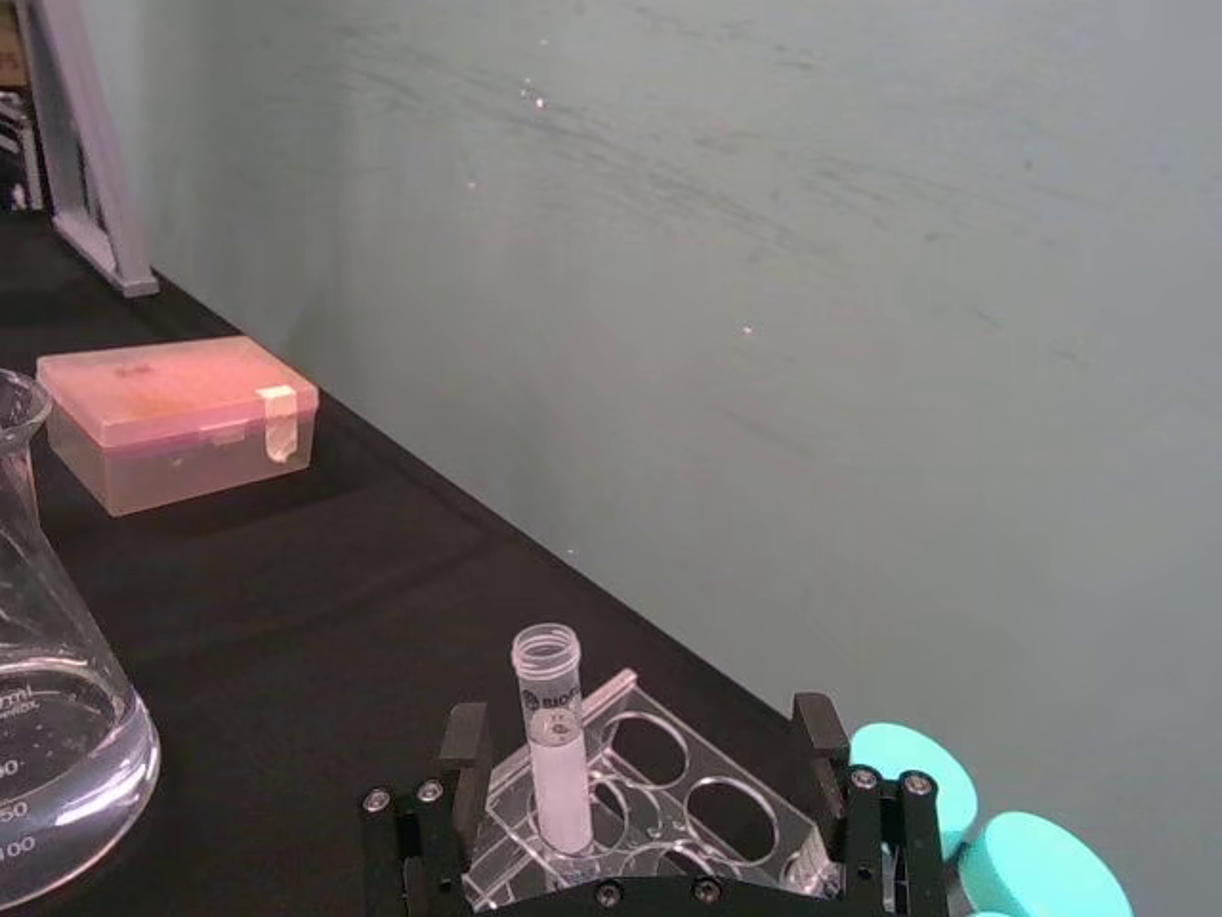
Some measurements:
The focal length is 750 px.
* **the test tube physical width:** 0.016 metres
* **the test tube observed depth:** 0.205 metres
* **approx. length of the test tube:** 0.068 metres
